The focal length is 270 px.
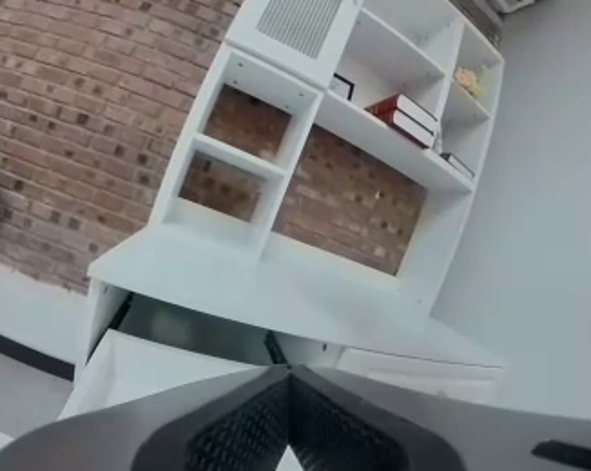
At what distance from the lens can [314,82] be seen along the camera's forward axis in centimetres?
66.9

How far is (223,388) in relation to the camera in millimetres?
85

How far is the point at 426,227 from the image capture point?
3.693 feet

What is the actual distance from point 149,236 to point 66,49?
0.844m

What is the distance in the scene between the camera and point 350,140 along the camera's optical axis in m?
0.988

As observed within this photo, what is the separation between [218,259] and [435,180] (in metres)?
0.902

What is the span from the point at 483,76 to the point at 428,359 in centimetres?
122.7

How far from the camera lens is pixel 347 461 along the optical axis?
0.072 meters

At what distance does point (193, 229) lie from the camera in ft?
2.511

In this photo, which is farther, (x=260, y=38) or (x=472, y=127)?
(x=472, y=127)

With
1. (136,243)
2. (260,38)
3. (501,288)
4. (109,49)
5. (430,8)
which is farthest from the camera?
(501,288)

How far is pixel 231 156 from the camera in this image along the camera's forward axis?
700 mm

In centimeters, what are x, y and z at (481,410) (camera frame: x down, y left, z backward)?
(5.2, -5.5, -6.5)

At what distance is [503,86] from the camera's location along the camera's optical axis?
4.110ft

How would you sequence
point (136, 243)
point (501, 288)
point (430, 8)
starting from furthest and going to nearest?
point (501, 288) > point (430, 8) > point (136, 243)

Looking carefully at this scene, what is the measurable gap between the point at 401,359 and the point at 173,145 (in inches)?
35.98

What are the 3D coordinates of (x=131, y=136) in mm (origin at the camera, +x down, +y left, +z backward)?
(-338, 560, -817)

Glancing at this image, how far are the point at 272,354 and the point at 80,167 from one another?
34.32 inches

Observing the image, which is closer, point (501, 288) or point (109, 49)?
point (109, 49)

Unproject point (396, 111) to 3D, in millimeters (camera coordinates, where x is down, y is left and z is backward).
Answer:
(-368, -300, -746)

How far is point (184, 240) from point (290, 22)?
636mm

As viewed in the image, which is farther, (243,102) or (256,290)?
(243,102)

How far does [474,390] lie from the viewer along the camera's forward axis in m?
0.583
